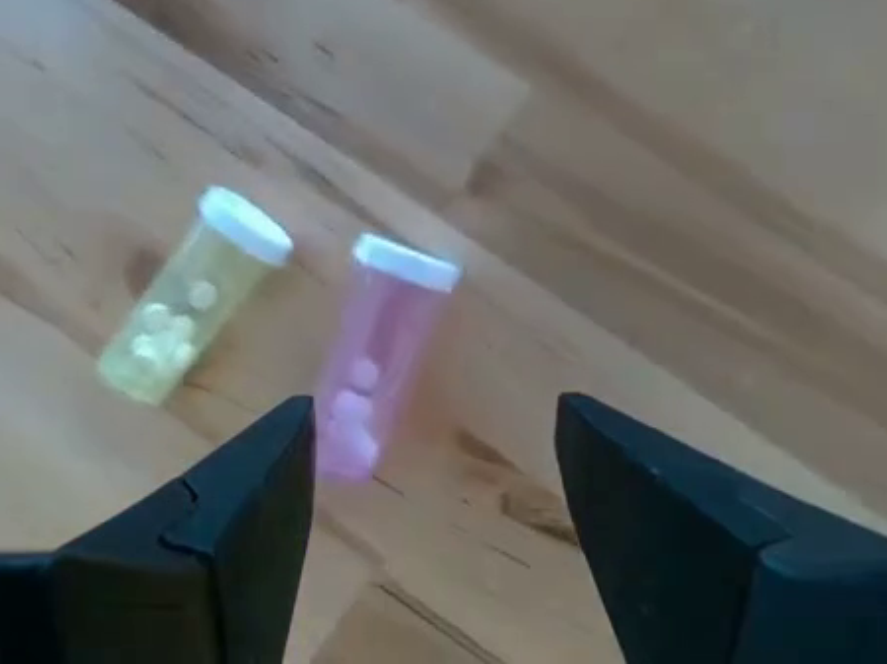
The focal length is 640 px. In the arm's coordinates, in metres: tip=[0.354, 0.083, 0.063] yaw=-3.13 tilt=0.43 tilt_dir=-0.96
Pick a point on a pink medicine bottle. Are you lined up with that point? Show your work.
Pink medicine bottle: at (405, 280)
Going straight down, the gripper lands at: (489, 375)
Error right in the image ~ -0.023 m
Error up in the image ~ 0.026 m
Image right, in the arm's axes = (cos(yaw), sin(yaw)) = (cos(-3.13), sin(-3.13)) = (-1.000, -0.012)
Image up, in the arm's axes = (-sin(yaw), cos(yaw)) = (0.012, -1.000)
Move = error right * image right + error up * image up = -0.023 * (-1.000, -0.012) + 0.026 * (0.012, -1.000) = (0.023, -0.026) m
New position = tip + move = (0.354, 0.083) + (0.023, -0.026) = (0.377, 0.057) m
Distance to move = sqrt(0.023**2 + (-0.026)**2) = 0.035 m
Lined up (within 0.02 m)? 0.035 >= 0.02, so no
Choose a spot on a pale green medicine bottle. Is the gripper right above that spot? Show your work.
Pale green medicine bottle: at (239, 247)
Going straight down, the gripper lands at: (489, 375)
Error right in the image ~ -0.068 m
Error up in the image ~ 0.036 m
Image right, in the arm's axes = (cos(yaw), sin(yaw)) = (cos(-3.13), sin(-3.13)) = (-1.000, -0.012)
Image up, in the arm's axes = (-sin(yaw), cos(yaw)) = (0.012, -1.000)
Move = error right * image right + error up * image up = -0.068 * (-1.000, -0.012) + 0.036 * (0.012, -1.000) = (0.068, -0.035) m
New position = tip + move = (0.354, 0.083) + (0.068, -0.035) = (0.422, 0.048) m
Distance to move = sqrt(0.068**2 + (-0.035)**2) = 0.076 m
Lined up (within 0.02 m)? 0.076 >= 0.02, so no
